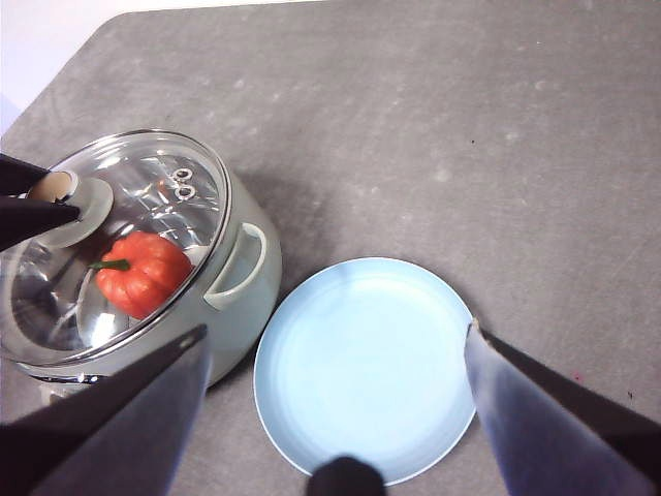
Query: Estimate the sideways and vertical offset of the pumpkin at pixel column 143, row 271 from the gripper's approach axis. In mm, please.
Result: 171 millimeters to the left / 96 millimeters down
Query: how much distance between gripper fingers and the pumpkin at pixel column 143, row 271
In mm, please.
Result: about 324 millimeters
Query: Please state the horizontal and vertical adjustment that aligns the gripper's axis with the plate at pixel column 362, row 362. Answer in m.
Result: 0.022 meters to the right / 0.177 meters down
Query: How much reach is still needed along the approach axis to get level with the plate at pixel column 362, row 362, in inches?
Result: about 9.4 inches
